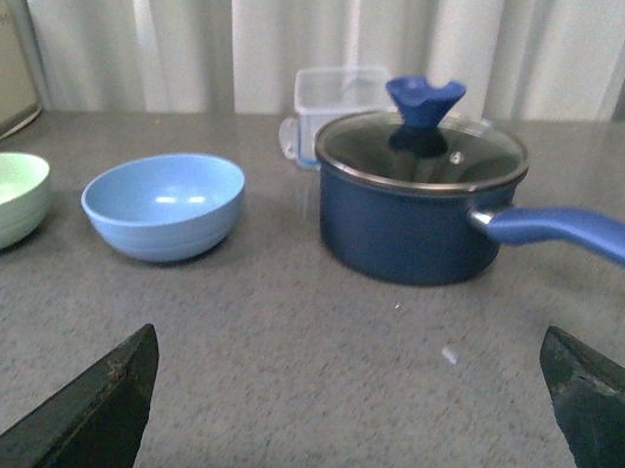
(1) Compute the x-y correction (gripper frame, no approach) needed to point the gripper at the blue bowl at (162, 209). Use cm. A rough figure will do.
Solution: left 14 centimetres, then down 13 centimetres
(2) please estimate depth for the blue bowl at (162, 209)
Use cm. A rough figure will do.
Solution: 44 centimetres
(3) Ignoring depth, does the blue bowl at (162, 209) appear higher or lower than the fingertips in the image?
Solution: higher
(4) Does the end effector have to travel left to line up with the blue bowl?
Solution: yes
